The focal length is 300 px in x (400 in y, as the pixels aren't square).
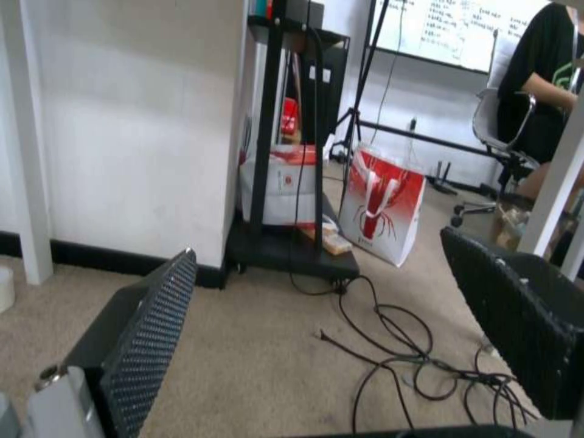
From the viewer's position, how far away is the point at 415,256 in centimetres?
135.9

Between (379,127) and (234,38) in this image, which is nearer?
(234,38)

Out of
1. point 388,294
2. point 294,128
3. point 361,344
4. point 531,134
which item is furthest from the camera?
point 294,128

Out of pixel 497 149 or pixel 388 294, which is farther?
pixel 497 149

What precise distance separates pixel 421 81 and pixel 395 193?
1987 mm

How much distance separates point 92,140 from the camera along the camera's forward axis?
0.712 m

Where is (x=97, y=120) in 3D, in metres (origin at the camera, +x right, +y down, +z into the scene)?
(-0.470, -0.184, 0.701)

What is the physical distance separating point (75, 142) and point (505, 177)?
2.326 m

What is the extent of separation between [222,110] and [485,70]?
2647 millimetres

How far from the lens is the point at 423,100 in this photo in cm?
280.8

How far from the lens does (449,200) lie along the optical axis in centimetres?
254.3

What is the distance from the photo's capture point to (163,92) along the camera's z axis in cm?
69.7

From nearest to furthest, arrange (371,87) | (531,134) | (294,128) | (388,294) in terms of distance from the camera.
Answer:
(388,294) < (531,134) < (294,128) < (371,87)

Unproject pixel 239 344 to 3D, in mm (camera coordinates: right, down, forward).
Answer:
(-125, 214, 695)

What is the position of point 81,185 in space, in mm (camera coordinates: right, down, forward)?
(-534, -70, 739)

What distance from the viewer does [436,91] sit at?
2785 millimetres

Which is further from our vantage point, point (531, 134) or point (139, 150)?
point (531, 134)

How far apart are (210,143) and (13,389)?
51.6cm

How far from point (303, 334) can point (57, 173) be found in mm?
689

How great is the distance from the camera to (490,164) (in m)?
3.000

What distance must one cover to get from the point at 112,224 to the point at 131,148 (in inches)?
6.57

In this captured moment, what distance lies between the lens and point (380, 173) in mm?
1208

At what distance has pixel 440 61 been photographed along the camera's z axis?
2454mm
